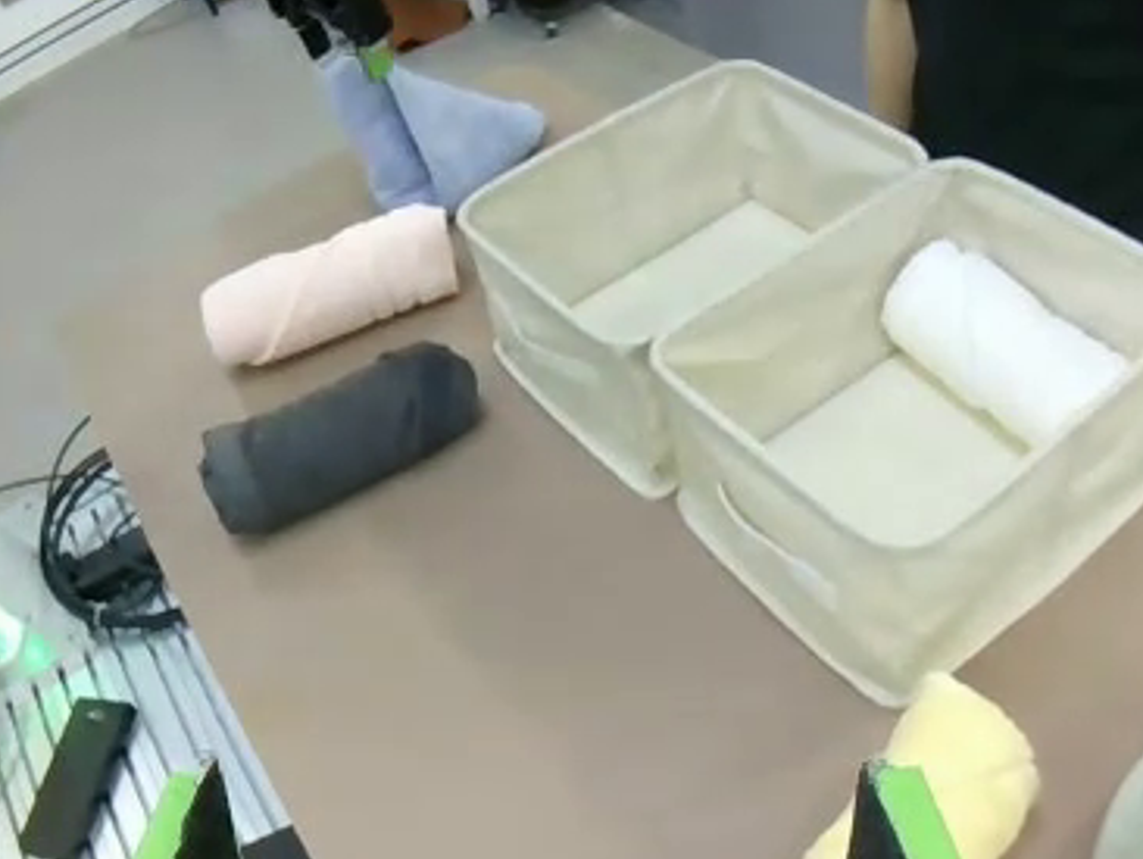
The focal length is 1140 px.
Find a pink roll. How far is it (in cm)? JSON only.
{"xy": [273, 310], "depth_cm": 91.0}
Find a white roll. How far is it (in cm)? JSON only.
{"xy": [972, 326], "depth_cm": 69.4}
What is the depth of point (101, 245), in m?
2.94
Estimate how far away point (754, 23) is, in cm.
289.4
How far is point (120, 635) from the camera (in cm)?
99.3
